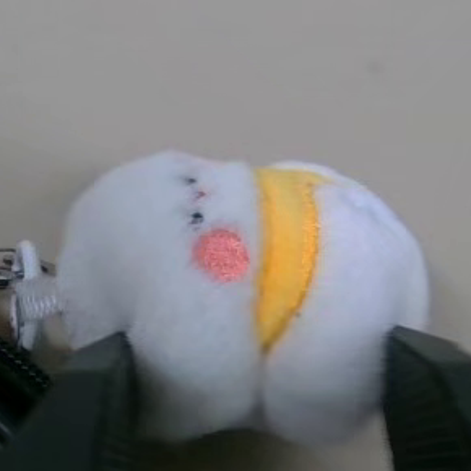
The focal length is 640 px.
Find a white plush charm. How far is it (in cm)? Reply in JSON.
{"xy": [257, 286], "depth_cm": 9.0}
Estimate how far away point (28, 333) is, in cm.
12.0
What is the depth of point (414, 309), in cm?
10.4
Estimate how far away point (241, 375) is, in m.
0.09
